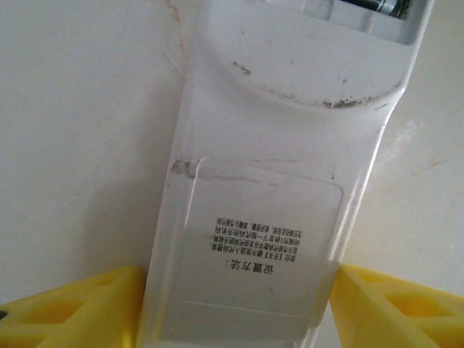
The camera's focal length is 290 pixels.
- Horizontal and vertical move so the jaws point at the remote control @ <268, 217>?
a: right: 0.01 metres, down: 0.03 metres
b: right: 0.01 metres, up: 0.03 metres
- b
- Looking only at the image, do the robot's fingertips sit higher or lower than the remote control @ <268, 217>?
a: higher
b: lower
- b
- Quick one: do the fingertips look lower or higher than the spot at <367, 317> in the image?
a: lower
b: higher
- b
